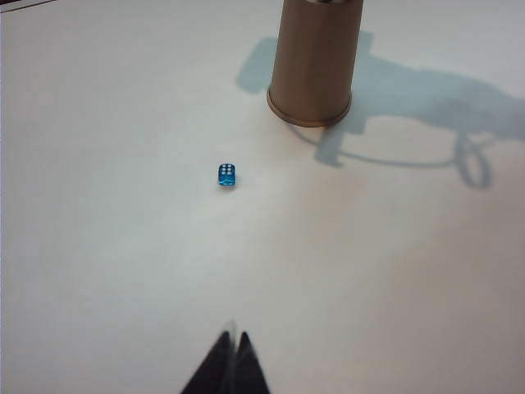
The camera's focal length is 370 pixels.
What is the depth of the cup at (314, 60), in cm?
27.5
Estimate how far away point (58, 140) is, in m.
0.287
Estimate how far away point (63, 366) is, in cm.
19.7
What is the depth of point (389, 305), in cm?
22.1
